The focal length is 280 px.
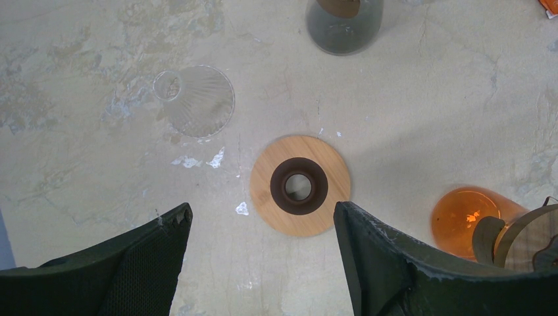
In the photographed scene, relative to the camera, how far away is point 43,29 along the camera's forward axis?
39.0 centimetres

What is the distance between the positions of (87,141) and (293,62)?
0.296 meters

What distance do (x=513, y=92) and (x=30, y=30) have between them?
0.631 meters

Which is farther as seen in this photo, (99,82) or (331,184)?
(99,82)

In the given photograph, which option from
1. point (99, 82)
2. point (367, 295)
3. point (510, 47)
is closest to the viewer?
point (367, 295)

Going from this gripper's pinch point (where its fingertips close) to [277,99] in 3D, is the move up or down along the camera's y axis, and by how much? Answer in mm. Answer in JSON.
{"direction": "up", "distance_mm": 102}

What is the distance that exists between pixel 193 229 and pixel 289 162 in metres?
0.154

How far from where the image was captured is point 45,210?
1.277 ft

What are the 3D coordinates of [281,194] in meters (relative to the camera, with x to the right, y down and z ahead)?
(-0.002, 0.040, 0.338)

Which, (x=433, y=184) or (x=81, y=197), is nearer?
(x=433, y=184)

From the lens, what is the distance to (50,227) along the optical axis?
388mm

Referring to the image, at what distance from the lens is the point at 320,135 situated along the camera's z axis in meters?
0.347

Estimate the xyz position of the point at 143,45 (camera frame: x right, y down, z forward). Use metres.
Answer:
(-0.186, -0.153, 0.373)

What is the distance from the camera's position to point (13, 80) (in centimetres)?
39.5

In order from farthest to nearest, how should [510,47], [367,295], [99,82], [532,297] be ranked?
[99,82], [510,47], [367,295], [532,297]

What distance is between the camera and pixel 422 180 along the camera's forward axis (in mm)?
333

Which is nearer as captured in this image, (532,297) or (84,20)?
(532,297)

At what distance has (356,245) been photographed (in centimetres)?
12.9

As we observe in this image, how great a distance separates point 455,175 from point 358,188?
11.3 cm

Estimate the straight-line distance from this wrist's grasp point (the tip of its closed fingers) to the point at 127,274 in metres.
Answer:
0.074

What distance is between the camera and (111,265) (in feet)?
0.256

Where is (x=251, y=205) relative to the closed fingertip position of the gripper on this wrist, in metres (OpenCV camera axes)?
(-0.032, 0.032, 0.208)

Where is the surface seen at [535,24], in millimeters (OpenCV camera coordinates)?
(287, -155, 319)

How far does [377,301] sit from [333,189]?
0.233 meters

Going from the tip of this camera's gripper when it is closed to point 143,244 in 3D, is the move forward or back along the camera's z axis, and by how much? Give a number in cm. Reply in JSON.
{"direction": "back", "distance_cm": 5.2}

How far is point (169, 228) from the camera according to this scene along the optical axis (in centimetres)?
11.9

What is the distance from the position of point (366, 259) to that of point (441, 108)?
0.284 metres
